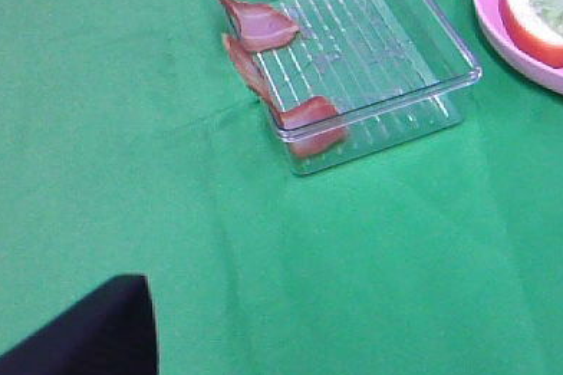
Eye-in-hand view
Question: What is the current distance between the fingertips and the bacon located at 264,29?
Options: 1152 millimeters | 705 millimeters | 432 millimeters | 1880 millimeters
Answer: 432 millimeters

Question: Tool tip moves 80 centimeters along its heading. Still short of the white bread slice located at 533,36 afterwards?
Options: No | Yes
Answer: No

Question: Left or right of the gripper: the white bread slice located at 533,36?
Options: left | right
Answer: right

